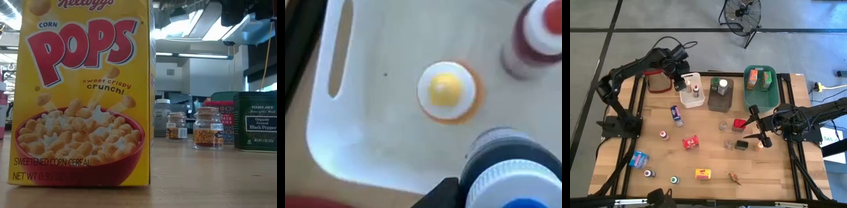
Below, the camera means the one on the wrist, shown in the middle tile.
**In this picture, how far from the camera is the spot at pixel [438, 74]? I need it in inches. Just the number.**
6.6

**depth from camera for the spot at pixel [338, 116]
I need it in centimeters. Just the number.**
22.7

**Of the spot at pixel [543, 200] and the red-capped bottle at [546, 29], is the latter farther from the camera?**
Yes.

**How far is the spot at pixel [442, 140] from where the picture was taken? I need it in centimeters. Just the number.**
26.7

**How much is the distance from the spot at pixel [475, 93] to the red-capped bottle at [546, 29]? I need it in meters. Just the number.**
0.045

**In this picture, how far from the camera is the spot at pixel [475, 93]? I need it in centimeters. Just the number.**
17.8

